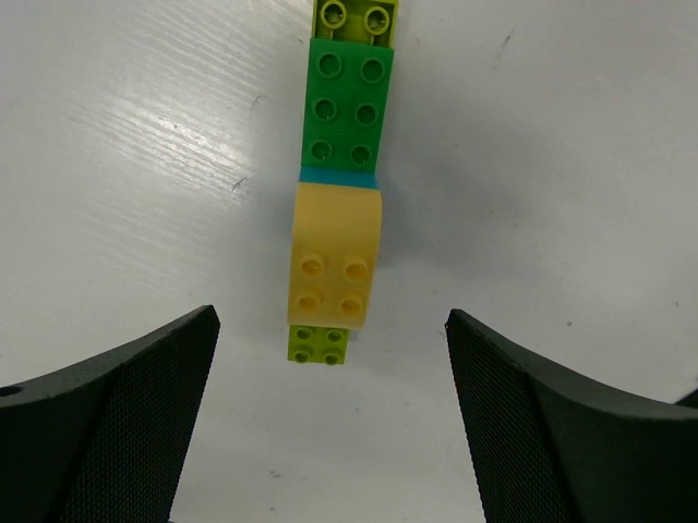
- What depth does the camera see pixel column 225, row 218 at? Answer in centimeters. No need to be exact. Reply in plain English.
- 22 centimeters, roughly.
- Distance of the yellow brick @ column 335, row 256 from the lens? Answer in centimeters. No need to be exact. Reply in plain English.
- Estimated at 16 centimeters.
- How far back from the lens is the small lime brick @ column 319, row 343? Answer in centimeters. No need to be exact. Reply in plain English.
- It's roughly 22 centimeters from the lens.
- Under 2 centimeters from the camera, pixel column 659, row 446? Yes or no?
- no
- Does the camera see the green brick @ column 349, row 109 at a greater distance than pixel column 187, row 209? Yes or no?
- no
